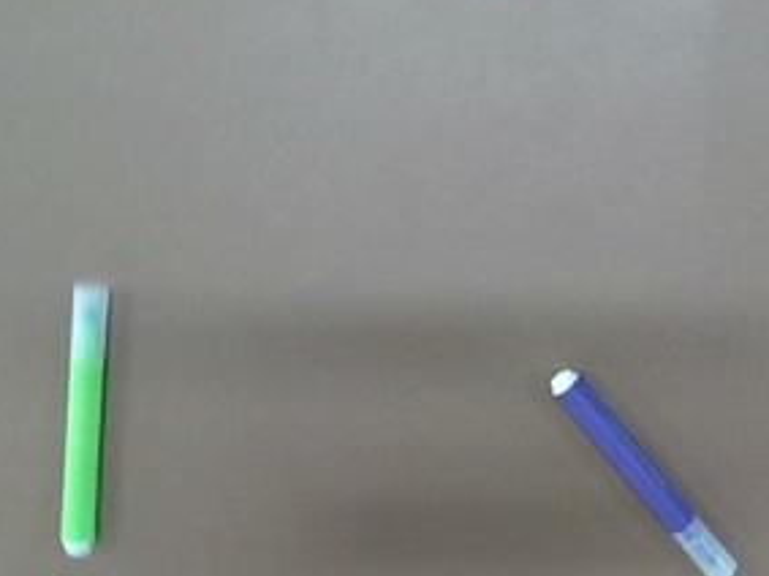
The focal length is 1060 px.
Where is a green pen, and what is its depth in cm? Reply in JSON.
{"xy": [82, 468], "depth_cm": 50.5}
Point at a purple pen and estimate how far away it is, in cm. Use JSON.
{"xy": [571, 389], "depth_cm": 49.5}
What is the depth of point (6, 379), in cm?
49.9
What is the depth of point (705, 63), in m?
0.462
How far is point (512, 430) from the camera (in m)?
0.507
